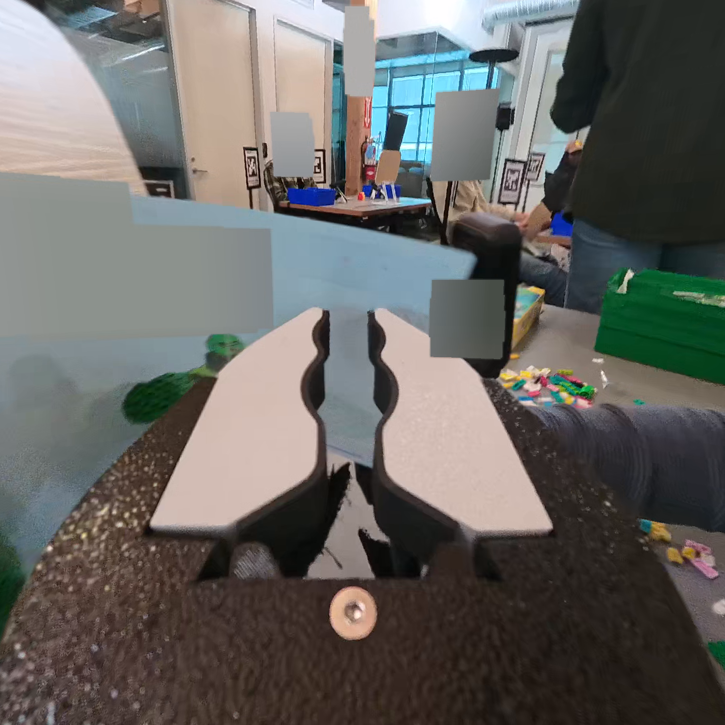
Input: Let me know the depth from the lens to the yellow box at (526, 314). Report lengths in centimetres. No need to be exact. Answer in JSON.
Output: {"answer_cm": 76}
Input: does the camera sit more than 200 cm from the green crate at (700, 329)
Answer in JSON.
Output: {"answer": false}
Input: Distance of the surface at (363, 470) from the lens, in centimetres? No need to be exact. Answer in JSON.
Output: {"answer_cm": 34}
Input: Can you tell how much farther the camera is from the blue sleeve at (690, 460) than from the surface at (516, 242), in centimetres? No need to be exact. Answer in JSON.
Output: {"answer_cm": 6}
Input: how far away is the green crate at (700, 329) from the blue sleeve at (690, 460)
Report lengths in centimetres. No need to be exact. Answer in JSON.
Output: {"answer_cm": 49}
